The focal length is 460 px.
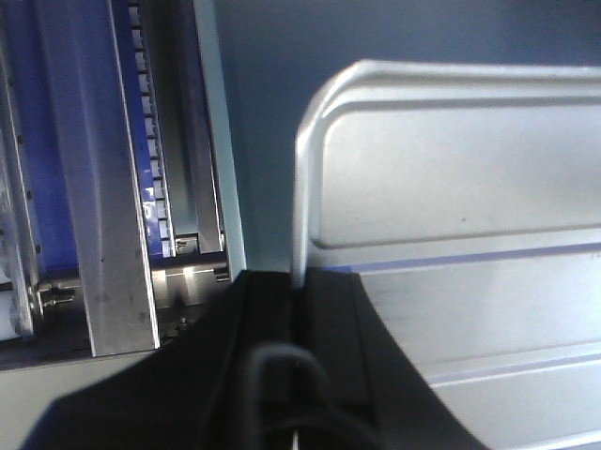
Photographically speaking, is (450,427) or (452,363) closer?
(450,427)

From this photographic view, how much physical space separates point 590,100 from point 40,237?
0.947 ft

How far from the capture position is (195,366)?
0.241 ft

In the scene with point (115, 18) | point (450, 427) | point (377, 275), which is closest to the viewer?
point (450, 427)

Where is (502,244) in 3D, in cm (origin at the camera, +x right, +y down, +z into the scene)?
(7.3, 1.4, 15.6)

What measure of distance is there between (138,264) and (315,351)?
21.7 cm

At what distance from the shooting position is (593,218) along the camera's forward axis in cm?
16.1

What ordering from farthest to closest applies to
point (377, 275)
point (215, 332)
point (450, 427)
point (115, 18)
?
1. point (115, 18)
2. point (377, 275)
3. point (215, 332)
4. point (450, 427)

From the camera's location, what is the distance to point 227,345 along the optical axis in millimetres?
80

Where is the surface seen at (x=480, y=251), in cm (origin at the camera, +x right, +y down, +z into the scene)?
(6.5, 1.7, 15.5)

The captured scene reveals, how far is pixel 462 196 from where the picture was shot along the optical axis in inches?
5.81

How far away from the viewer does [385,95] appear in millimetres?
130

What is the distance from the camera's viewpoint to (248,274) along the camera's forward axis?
0.112 m

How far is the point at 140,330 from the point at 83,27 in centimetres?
18.0

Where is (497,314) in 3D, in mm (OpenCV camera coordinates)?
(76, 41, 166)

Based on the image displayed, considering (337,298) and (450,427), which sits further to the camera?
(337,298)

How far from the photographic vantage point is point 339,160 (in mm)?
136

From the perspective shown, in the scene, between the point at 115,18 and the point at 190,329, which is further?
the point at 115,18

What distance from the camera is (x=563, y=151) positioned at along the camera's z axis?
151mm

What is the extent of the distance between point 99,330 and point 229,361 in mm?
233

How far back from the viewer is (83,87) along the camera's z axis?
267mm

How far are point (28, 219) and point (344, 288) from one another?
245 mm
